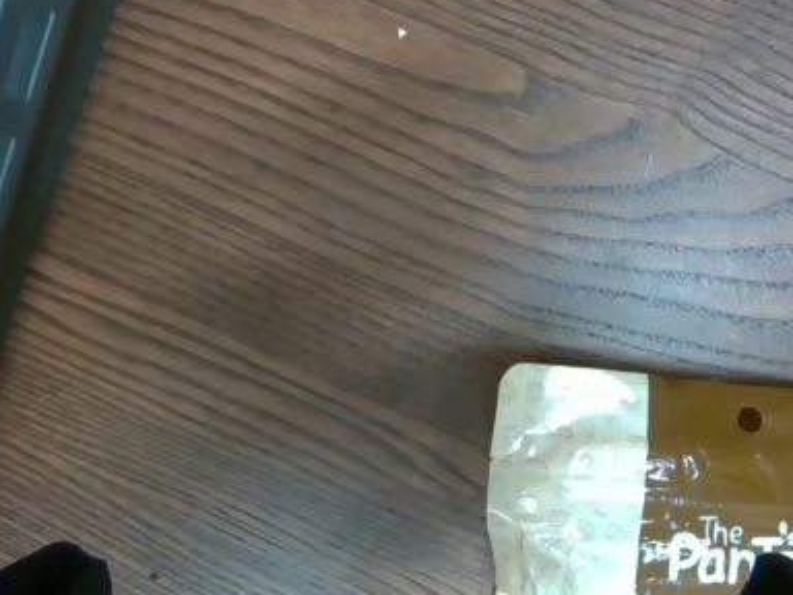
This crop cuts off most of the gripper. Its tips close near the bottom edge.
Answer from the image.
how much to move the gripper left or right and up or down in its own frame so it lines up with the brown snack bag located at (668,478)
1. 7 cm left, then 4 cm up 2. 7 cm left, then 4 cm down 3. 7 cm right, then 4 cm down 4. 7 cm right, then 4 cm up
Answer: 3
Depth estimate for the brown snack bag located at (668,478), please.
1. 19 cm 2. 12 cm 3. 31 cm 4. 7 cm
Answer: 1
